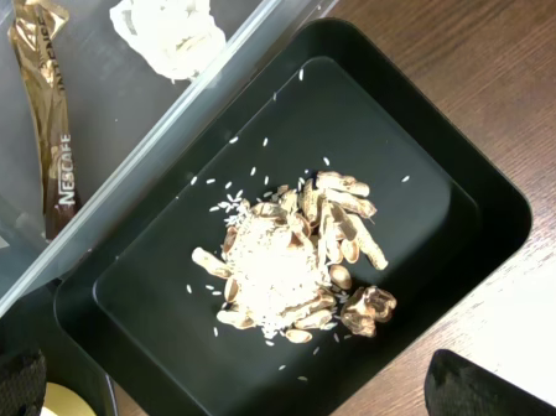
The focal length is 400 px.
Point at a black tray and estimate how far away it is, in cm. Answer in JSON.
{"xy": [484, 212], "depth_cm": 27.5}
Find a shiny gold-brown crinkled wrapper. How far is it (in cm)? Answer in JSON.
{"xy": [52, 112], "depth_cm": 27.4}
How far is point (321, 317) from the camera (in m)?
0.287
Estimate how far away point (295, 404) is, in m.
0.300
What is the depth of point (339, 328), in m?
0.294
